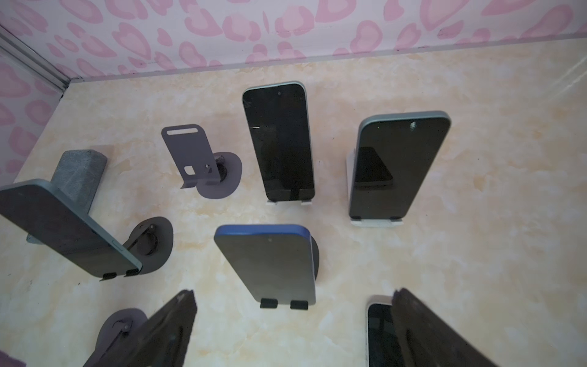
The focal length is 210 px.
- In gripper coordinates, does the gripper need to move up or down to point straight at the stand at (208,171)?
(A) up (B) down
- B
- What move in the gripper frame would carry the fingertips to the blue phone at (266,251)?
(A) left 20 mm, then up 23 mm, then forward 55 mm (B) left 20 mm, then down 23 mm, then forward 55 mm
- B
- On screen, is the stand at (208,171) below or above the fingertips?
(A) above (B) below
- A
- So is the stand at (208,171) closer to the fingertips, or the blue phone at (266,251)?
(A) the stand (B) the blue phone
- B
